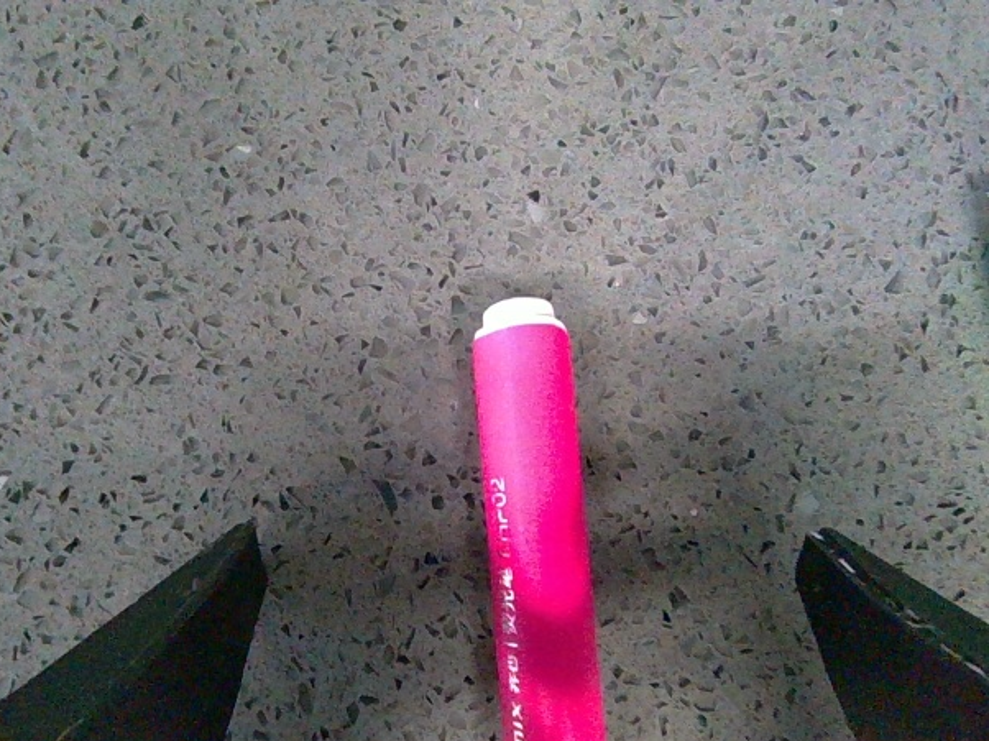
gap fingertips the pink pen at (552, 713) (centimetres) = 2.3
